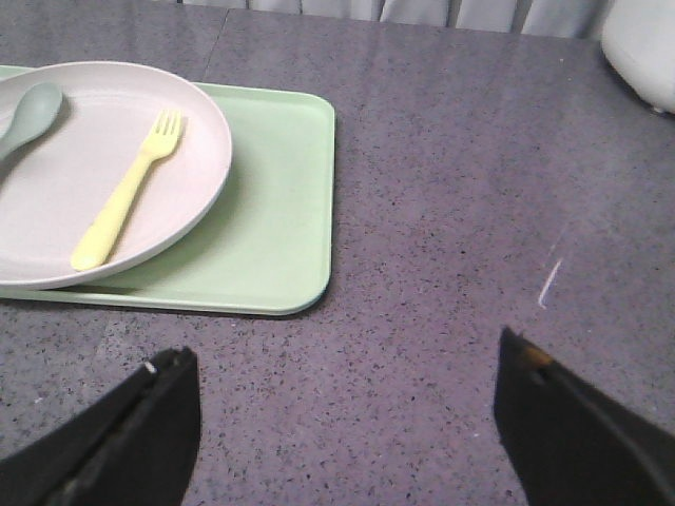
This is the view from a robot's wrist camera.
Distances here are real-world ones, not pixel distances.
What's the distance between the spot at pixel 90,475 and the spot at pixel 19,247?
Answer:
Approx. 33.5 cm
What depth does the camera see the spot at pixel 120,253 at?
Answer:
Approx. 35.6 cm
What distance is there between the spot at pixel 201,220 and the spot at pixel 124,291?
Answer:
Approx. 7.9 cm
